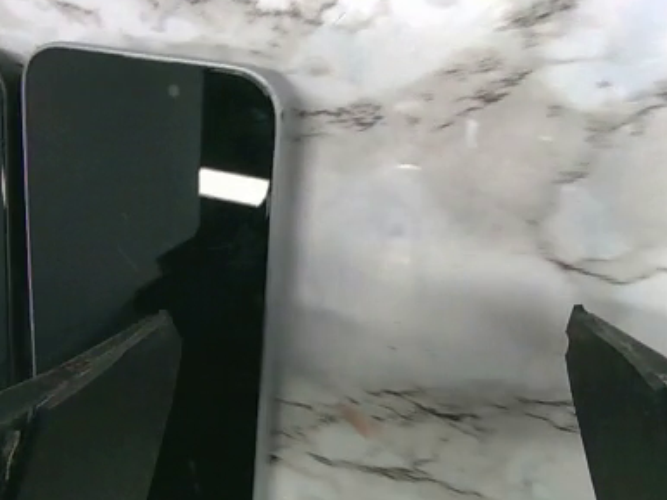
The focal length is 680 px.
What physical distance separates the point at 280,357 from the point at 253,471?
0.032 metres

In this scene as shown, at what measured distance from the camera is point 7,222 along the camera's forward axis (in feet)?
0.630

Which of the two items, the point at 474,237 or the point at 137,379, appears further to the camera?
the point at 474,237

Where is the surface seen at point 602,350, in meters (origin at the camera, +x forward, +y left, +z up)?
(0.120, -0.049, -0.018)

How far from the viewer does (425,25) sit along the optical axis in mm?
155

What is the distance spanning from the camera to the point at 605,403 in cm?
11.8

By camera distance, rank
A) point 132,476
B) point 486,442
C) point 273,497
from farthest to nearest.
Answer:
point 273,497 → point 486,442 → point 132,476

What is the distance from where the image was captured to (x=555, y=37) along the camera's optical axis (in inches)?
5.81

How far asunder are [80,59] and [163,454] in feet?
0.354

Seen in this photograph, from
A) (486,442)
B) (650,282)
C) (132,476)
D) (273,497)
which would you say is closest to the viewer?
(132,476)

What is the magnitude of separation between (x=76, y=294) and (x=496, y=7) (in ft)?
0.432

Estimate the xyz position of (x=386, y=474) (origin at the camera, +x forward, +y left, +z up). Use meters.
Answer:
(0.186, -0.015, -0.062)

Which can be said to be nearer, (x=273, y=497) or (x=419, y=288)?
(x=419, y=288)

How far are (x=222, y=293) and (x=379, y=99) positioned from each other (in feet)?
0.207

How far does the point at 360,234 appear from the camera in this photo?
17.2 centimetres

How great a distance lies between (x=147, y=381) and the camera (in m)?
0.137

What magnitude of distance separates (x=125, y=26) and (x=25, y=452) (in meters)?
0.119

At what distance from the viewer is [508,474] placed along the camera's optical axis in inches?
6.92

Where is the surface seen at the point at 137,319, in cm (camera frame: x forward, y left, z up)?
(18.7, 5.2, -1.8)

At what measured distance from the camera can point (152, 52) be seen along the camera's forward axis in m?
0.177

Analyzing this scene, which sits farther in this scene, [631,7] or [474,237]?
[474,237]

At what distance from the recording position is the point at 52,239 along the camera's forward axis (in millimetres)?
188

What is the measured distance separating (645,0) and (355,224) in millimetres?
84
